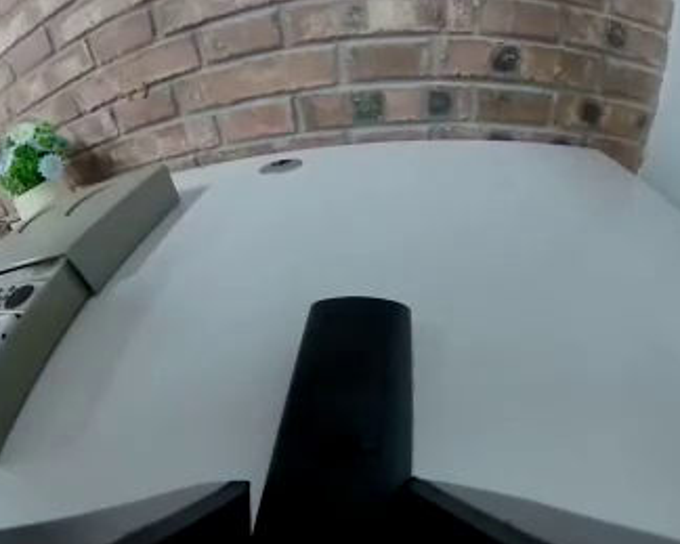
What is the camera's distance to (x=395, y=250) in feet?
0.785

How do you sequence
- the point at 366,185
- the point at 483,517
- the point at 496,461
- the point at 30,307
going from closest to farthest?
1. the point at 483,517
2. the point at 496,461
3. the point at 30,307
4. the point at 366,185

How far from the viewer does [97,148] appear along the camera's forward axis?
480 mm

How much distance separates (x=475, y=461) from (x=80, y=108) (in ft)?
2.288

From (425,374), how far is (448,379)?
12 millimetres

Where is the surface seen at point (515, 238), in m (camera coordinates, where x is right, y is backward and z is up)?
(0.139, -0.240, 0.030)

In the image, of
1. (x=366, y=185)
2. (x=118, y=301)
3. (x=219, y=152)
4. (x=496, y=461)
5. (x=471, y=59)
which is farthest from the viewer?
(x=219, y=152)

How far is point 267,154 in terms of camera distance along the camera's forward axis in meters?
0.485

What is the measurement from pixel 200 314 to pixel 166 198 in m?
0.226

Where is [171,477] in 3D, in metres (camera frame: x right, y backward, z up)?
(-0.079, -0.116, -0.093)

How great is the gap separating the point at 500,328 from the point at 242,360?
0.489 ft

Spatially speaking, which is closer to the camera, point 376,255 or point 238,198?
point 376,255

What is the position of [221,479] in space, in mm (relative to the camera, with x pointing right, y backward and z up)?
(-52, -115, -90)

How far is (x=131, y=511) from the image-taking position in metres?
0.052

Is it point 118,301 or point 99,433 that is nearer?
point 99,433

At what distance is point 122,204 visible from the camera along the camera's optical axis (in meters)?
0.288

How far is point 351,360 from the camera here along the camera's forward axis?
0.111m

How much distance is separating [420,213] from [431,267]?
0.081m

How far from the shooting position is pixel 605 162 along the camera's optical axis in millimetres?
387

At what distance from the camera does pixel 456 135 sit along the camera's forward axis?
1.470 feet

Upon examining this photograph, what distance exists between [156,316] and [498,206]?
30.5cm

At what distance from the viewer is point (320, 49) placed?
0.394 m

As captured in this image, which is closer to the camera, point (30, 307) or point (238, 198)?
point (30, 307)
